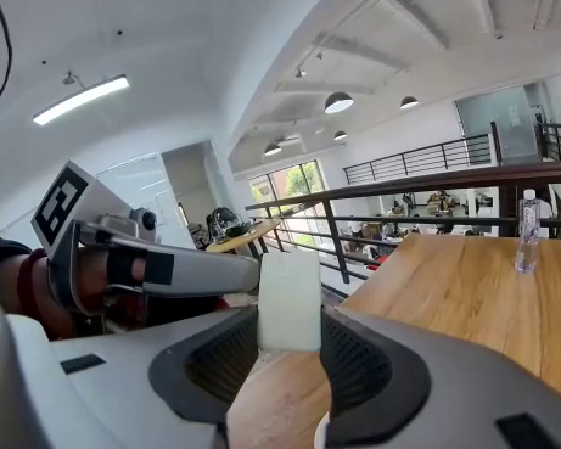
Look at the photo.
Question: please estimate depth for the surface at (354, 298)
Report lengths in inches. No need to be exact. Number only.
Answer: 21

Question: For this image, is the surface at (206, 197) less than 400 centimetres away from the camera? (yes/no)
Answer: No

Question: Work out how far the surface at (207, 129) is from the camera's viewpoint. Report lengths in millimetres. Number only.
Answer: 2735

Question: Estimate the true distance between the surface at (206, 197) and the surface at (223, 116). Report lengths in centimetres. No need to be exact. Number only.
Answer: 302

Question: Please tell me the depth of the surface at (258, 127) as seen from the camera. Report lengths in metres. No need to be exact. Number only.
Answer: 5.16

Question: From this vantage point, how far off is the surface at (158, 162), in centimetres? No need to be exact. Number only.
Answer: 252

